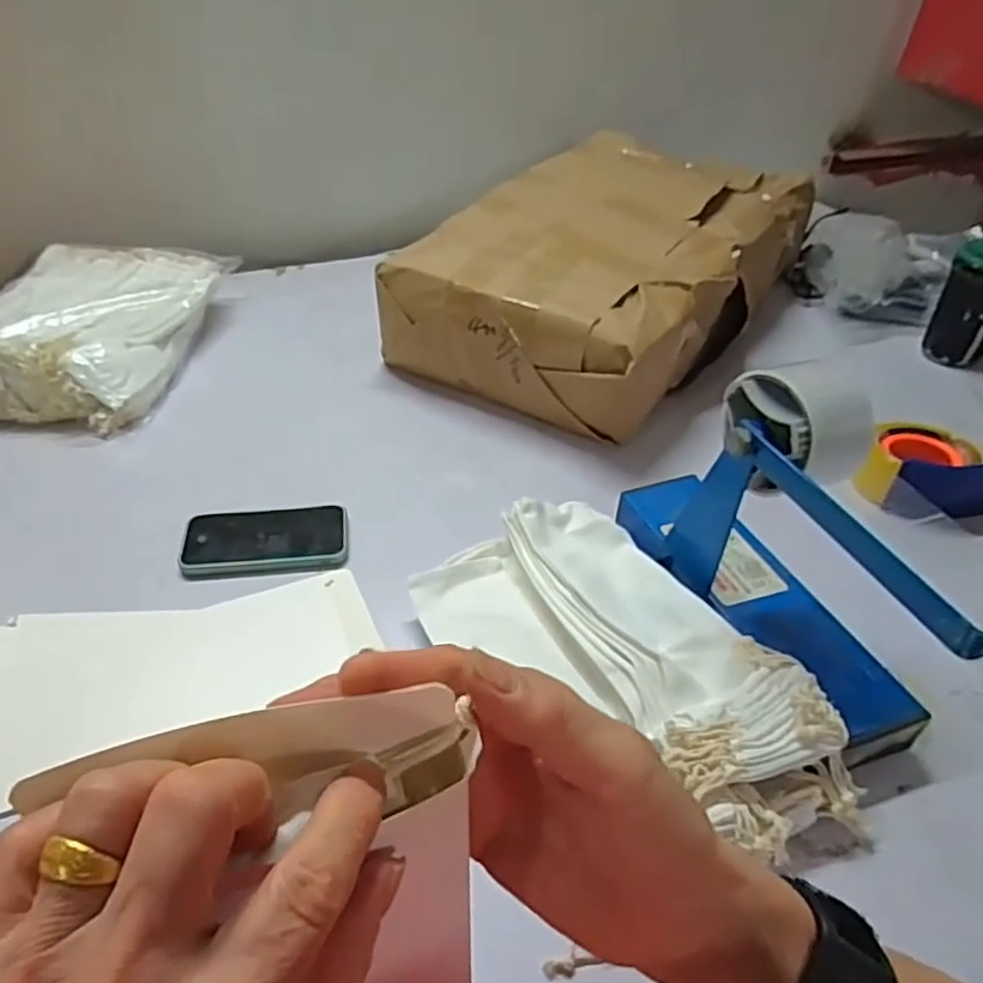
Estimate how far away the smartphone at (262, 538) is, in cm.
69.2
